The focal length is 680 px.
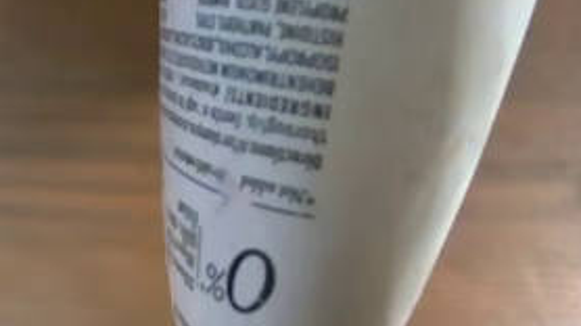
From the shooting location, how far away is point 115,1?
0.512ft

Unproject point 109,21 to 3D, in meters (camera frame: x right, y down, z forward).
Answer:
(-0.042, -0.033, 0.159)

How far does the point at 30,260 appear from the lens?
0.20 meters

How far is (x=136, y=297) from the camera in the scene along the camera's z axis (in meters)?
0.20

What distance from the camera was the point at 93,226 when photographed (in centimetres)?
18.7

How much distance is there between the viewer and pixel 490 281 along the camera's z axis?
0.17 metres

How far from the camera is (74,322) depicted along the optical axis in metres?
0.21

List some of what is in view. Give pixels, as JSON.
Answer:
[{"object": "tube", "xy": [308, 155]}]

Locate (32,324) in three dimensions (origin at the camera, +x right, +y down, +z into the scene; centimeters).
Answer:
(-8.2, 5.2, 20.9)

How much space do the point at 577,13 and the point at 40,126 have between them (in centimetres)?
12.9

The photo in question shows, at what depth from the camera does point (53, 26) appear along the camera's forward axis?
0.16 m

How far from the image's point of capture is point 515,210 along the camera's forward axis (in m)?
0.16
